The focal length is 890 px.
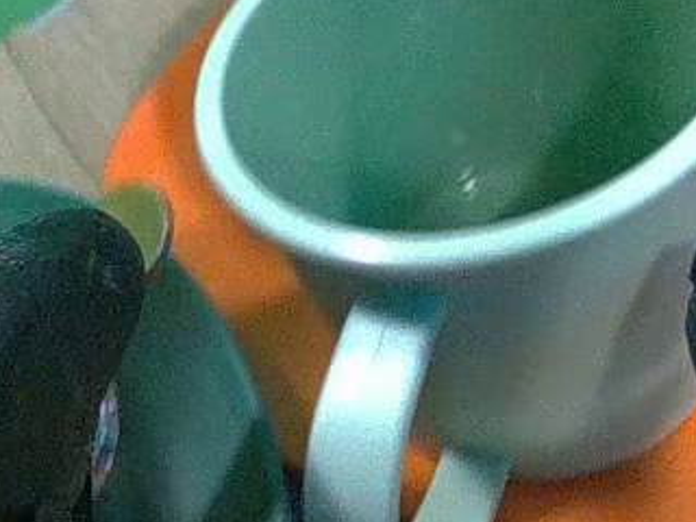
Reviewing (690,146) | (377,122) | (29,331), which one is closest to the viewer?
(29,331)

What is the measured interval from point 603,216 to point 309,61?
6.9 cm

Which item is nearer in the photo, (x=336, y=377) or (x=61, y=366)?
(x=61, y=366)

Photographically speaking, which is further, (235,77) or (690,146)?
(235,77)

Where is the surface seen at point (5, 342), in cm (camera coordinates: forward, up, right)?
(6.9, -0.6, -2.7)

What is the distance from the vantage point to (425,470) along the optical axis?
16.9 centimetres

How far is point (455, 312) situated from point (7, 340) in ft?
0.205

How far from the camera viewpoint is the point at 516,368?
12.8 centimetres

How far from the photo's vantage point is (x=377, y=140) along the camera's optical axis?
173 millimetres

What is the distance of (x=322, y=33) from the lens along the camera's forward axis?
0.154 metres

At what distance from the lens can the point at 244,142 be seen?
0.451 ft

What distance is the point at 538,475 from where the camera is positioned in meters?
0.166

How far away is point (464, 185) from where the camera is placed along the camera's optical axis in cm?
18.7

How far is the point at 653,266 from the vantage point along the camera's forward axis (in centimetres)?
11.5

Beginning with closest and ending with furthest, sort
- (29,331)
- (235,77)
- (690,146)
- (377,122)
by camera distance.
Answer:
(29,331)
(690,146)
(235,77)
(377,122)

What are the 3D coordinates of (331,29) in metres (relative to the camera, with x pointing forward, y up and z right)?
(0.155, 0.041, -0.003)

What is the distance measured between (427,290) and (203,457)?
83mm

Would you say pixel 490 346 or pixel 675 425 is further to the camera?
pixel 675 425

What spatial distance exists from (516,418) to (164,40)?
207 mm

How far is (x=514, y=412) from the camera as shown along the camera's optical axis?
14.0 centimetres

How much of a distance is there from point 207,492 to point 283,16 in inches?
3.61

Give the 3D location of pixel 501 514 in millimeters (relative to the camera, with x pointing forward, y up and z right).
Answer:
(172, -48, 29)

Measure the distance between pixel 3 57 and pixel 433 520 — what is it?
0.800ft
